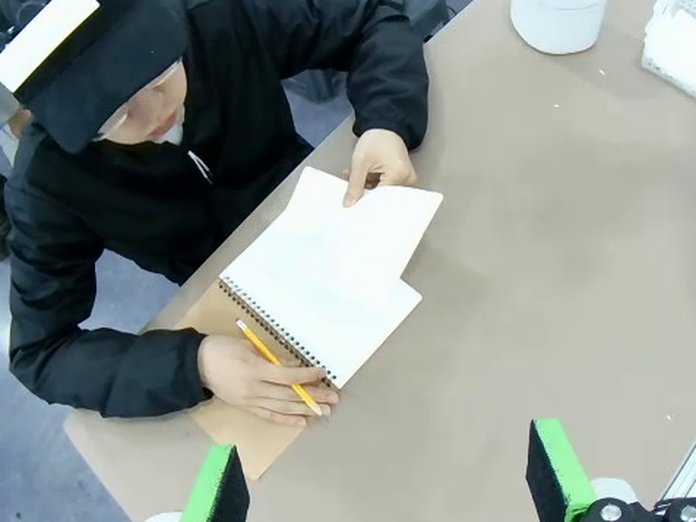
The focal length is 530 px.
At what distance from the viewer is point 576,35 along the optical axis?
667 mm

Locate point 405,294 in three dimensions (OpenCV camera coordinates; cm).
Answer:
(6.5, 3.8, 59.6)

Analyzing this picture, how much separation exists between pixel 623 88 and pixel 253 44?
1.697 feet

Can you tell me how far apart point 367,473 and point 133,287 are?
137.0 cm

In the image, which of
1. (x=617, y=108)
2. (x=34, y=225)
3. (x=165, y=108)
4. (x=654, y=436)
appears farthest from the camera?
(x=617, y=108)

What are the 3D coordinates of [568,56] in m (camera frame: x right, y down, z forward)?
(0.326, -0.306, 0.701)

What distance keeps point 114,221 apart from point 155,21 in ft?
1.136

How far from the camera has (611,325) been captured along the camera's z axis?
1.777ft

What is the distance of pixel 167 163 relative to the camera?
62.6cm

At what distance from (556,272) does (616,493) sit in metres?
0.515

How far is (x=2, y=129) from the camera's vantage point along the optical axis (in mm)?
2124

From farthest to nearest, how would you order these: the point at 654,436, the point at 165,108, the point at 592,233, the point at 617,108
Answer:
the point at 617,108
the point at 592,233
the point at 654,436
the point at 165,108

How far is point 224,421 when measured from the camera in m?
0.568

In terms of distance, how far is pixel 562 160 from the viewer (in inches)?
24.96

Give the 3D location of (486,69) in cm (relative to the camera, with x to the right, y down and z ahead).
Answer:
(19.9, -27.7, 71.2)

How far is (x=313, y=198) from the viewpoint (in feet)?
2.015

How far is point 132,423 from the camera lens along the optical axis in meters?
0.585

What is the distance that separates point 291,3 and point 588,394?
23.47 inches

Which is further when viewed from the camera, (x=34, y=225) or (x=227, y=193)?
(x=227, y=193)

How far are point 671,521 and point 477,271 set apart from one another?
1.716 feet

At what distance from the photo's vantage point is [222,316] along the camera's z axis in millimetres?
618

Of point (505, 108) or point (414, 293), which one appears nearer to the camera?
point (414, 293)

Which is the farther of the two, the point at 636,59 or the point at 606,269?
the point at 636,59
